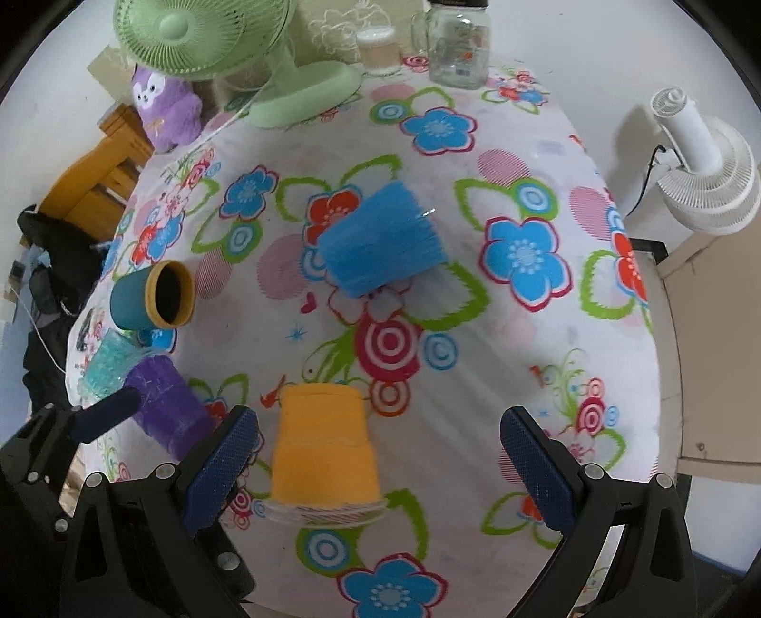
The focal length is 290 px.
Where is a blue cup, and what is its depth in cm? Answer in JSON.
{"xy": [380, 242], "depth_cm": 17.3}
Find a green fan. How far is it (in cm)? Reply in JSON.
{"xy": [295, 90], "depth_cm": 30.1}
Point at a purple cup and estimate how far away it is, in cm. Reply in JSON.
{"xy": [165, 410], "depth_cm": 17.5}
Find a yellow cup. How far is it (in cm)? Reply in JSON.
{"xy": [323, 441], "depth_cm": 14.9}
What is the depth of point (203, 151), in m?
0.337
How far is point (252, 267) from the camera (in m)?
0.253
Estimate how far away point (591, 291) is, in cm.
19.5
